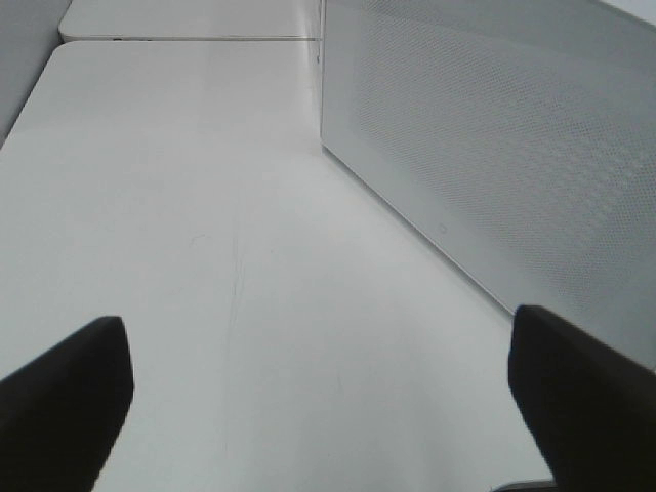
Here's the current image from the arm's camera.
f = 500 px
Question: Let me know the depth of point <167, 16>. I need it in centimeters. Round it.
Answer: Depth: 71 centimetres.

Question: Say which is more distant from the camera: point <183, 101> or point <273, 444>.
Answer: That would be point <183, 101>.

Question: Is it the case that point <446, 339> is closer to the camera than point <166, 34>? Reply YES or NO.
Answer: YES

